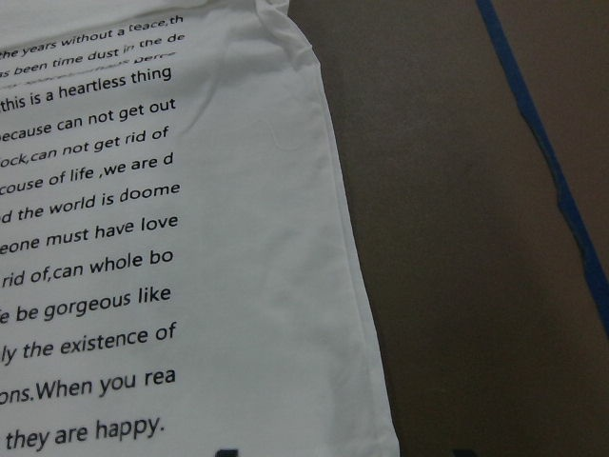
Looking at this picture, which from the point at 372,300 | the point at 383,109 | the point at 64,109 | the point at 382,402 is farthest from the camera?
the point at 64,109

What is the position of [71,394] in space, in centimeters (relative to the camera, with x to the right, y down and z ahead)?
(-12.4, 8.9, 23.2)

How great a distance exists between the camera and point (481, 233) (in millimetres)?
240

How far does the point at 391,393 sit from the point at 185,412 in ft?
0.340

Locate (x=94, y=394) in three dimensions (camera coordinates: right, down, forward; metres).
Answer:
(-0.111, 0.088, 0.231)

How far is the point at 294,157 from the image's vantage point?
273 mm

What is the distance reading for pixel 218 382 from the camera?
0.740 feet

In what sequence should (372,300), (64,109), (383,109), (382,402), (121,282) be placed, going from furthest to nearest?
(64,109) > (383,109) > (121,282) > (372,300) > (382,402)

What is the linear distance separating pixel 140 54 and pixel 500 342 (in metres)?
0.307

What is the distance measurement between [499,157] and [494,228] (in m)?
0.045

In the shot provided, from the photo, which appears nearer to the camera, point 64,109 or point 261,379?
point 261,379

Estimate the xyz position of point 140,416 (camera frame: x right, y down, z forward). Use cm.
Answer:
(-8.4, 9.6, 22.4)

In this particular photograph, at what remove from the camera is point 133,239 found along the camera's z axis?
26.6 cm

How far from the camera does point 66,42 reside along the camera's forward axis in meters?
0.343

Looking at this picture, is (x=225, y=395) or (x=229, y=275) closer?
(x=225, y=395)

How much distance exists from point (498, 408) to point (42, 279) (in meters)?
0.259

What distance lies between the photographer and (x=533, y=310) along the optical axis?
0.723 ft

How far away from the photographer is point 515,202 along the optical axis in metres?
0.245

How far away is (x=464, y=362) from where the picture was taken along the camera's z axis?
0.705 ft

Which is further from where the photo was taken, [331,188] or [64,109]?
[64,109]

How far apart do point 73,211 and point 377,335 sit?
7.97 inches

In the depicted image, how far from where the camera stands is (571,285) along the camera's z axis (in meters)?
0.223

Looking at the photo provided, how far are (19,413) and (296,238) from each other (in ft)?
0.570
